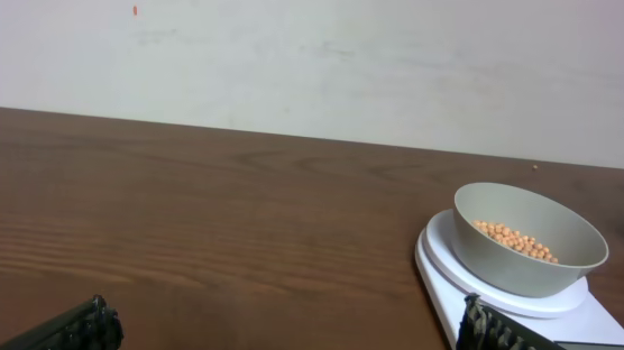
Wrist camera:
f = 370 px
(1) Compute the depth of the bowl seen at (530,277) in camera coordinates. (in mm)
Solution: 272 millimetres.
(2) How far in front of the tool tip does the scale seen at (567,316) sit along the approach axis, ignoring sideways offset, in mm?
Solution: 156 millimetres.
(3) How far do I need to slide sideways to line up with the bowl, in mm?
Solution: 179 millimetres to the right.
(4) Sideways, where's the scale compared to the fingertips, in mm?
Solution: 229 millimetres to the right.
